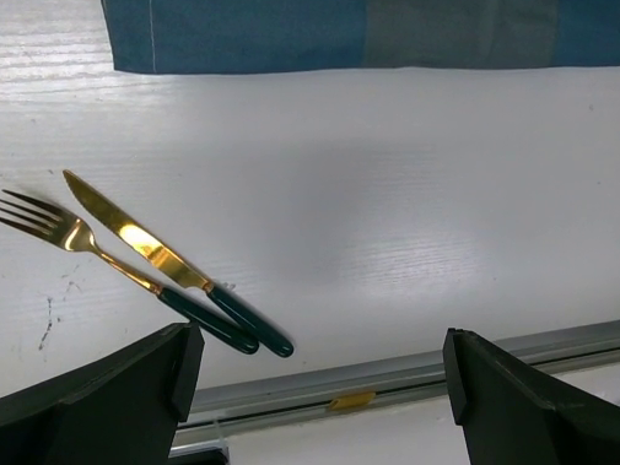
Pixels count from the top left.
Input: From the camera's view, which way, right or left, would the dark green handle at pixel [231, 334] need to slide to meet the gripper?
Output: right
Input: If the dark green handle switched sides relative to the gripper, would it end up on the camera's left?
Output: no
